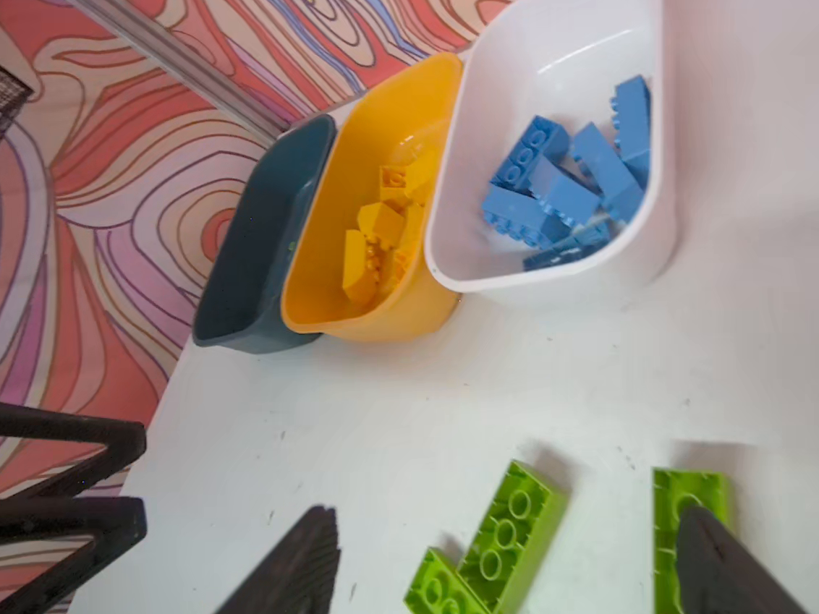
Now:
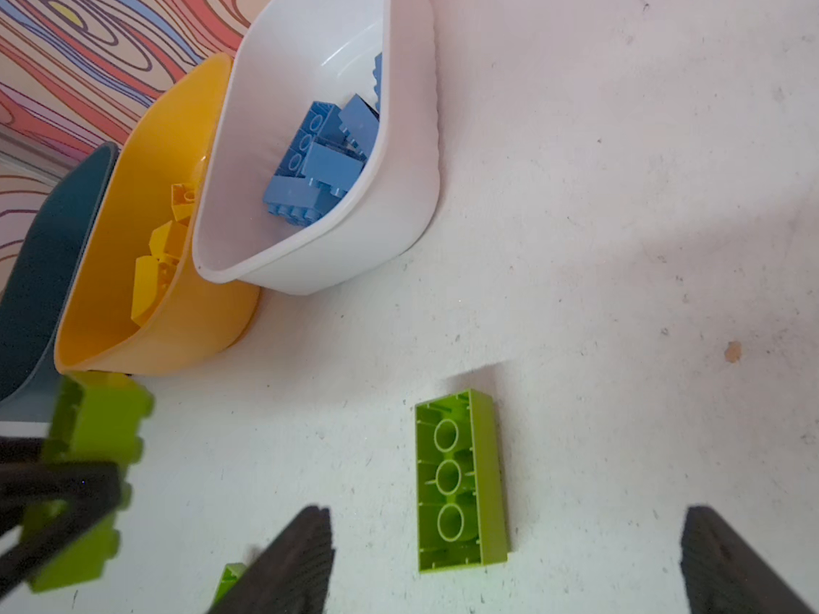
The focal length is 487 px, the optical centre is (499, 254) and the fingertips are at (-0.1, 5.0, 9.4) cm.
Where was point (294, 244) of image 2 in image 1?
[540, 278]
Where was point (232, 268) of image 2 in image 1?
[470, 282]
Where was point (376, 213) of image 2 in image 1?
[624, 261]
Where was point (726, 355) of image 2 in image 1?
out of view
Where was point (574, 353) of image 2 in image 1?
out of view
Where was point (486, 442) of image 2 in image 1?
[731, 530]
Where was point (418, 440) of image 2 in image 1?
[655, 504]
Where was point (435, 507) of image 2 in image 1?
[671, 578]
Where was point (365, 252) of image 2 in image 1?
[596, 291]
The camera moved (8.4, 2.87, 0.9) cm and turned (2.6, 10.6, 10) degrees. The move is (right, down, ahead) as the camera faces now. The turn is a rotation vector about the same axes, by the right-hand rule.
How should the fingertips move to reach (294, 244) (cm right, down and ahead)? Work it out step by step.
In image 1: (540, 278)
Lens distortion: small
Without the rotation = (540, 278) rotated by (-2.6, -10.6, -10) degrees = (456, 301)
Parallax in x = 456 - 294 = 162 px
Pixels from centre = 456 - 499 = -43 px
Depth = (focal length * move right - pixels from centre * move ahead) / parallax = (487 * 8.4 - (-43) * 0.9) / 162 = (4090.8 - (-38.7)) / 162 = 4129.5 / 162 = 25.5 cm
Right of the camera = (x - centre x) * depth / focal length = (294 - 499) * 25.5 / 487 = -10.7 cm
Down from the camera = (y - centre y) * depth / focal length = (244 - 254) * 25.5 / 487 = -0.5 cm
From the fingertips = (right, down, depth) - fingertips = (-10.7, -0.5, 25.5) - (-0.1, 5.0, 9.4) = (-10.6, -5.5, 16.1) cm
Would the fingertips close on that exact spot? no
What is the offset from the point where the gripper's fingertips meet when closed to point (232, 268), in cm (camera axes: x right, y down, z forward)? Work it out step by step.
In image 1: (470, 282)
Lens distortion: small
Without the rotation = (470, 282) rotated by (-2.6, -10.6, -10) degrees = (385, 318)
Parallax in x = 385 - 232 = 153 px
Pixels from centre = 385 - 499 = -114 px
Depth = (focal length * move right - pixels from centre * move ahead) / parallax = (487 * 8.4 - (-114) * 0.9) / 153 = (4090.8 - (-102.6)) / 153 = 4193.4 / 153 = 27.4 cm
Right of the camera = (x - centre x) * depth / focal length = (232 - 499) * 27.4 / 487 = -15.0 cm
Down from the camera = (y - centre y) * depth / focal length = (268 - 254) * 27.4 / 487 = 0.8 cm
From the fingertips = (right, down, depth) - fingertips = (-15.0, 0.8, 27.4) - (-0.1, 5.0, 9.4) = (-14.9, -4.2, 18.0) cm
Would the fingertips close on that exact spot? no
